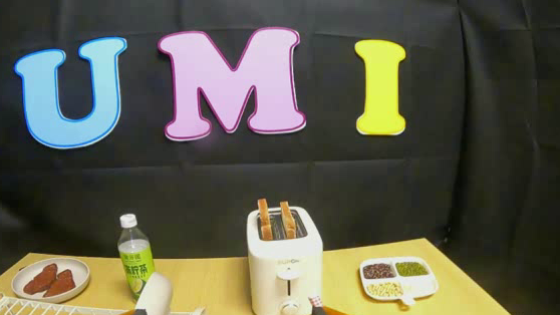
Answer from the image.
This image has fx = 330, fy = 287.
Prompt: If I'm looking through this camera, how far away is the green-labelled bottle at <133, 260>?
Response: 51.9 cm

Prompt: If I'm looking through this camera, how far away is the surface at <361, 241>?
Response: 91.8 cm

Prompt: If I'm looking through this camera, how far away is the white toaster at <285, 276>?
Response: 47.4 cm

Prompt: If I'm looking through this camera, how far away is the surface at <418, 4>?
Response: 84.9 cm

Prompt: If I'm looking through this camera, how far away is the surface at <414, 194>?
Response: 93.5 cm

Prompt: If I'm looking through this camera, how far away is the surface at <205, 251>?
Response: 82.4 cm

